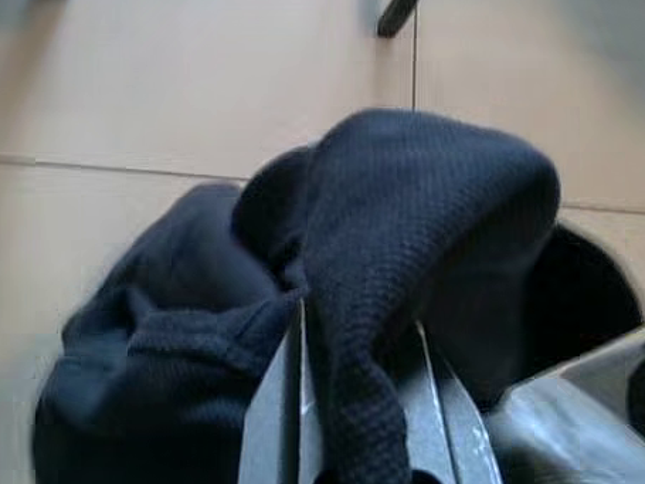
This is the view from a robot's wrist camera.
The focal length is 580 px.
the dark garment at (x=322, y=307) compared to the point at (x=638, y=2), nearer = dark garment at (x=322, y=307)
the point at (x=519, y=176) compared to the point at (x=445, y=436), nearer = point at (x=445, y=436)
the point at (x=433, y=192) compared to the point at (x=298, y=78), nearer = point at (x=433, y=192)
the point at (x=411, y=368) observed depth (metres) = 0.08
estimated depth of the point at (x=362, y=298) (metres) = 0.07
